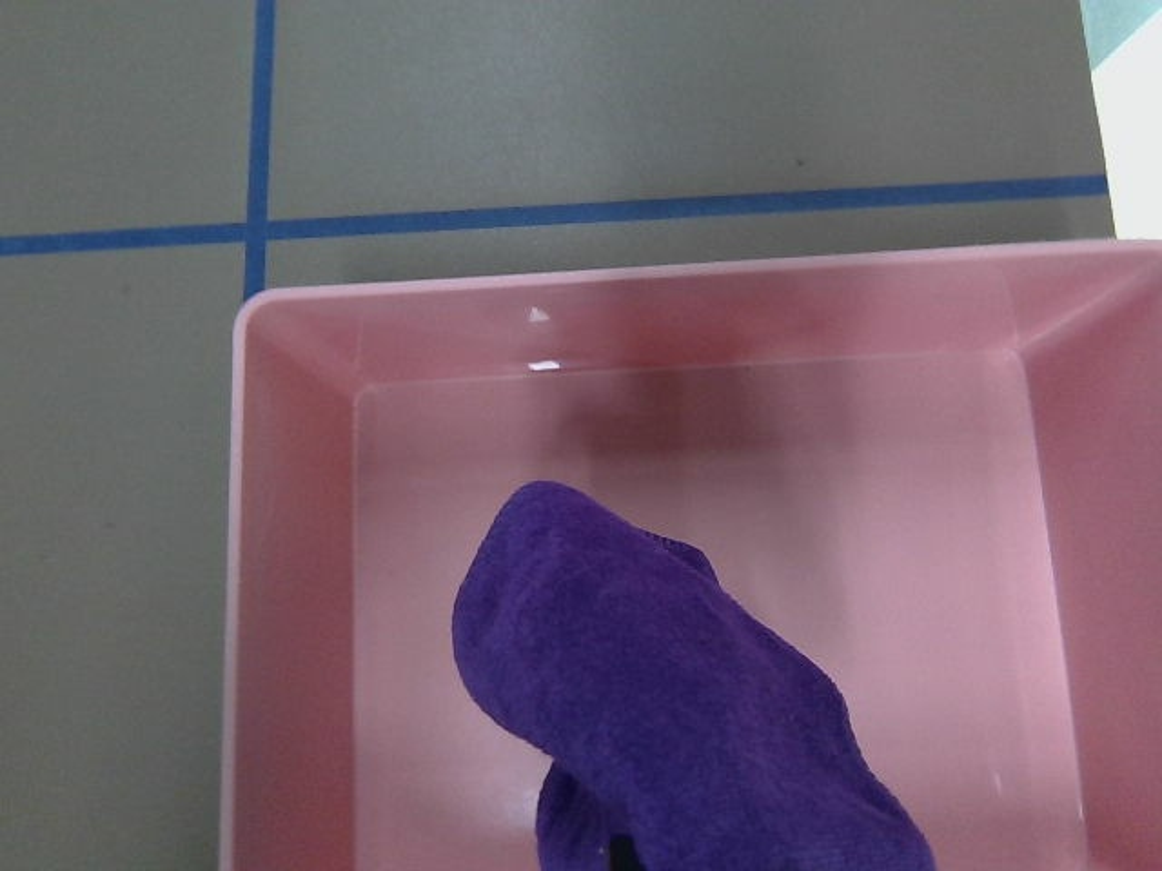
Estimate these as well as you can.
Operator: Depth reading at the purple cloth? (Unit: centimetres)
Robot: 18.3 centimetres
